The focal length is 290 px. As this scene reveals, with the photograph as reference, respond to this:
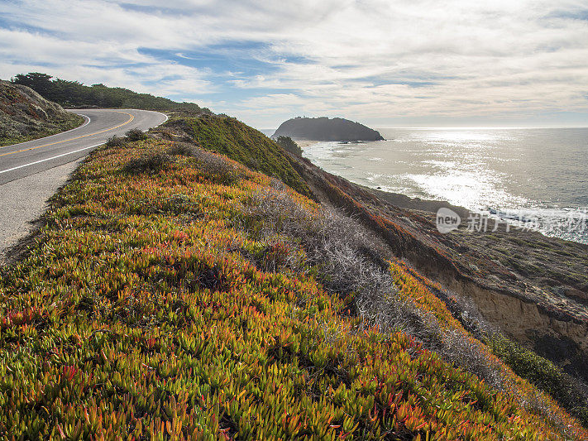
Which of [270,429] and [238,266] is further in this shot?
[238,266]

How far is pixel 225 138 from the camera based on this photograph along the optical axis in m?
23.8

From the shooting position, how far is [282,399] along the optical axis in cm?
275

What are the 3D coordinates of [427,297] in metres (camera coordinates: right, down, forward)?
(3.90, 2.26, 8.59)

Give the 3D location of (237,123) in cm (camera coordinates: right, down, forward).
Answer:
(-595, -1021, 3047)

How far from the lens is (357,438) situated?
2.73 metres

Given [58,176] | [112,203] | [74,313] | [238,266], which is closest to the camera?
[74,313]

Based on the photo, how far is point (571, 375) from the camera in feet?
54.5

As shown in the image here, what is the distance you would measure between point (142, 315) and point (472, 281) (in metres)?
24.3

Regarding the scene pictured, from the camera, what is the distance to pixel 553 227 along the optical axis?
161 ft

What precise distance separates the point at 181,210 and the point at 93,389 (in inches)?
203

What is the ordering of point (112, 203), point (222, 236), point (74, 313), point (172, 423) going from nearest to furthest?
point (172, 423) → point (74, 313) → point (222, 236) → point (112, 203)

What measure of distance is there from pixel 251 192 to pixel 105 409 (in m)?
7.63

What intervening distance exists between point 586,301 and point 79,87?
240 feet

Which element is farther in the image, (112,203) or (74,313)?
(112,203)

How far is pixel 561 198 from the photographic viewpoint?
63.4m

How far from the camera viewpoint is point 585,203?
59.8 metres

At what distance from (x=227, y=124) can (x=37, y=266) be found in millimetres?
25593

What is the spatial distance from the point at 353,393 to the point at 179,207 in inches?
235

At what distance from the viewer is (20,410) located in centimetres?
221

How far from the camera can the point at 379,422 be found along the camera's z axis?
2.90 metres

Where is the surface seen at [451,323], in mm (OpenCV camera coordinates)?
(4114, 2695, 7644)

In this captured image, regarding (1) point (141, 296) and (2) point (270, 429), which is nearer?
(2) point (270, 429)
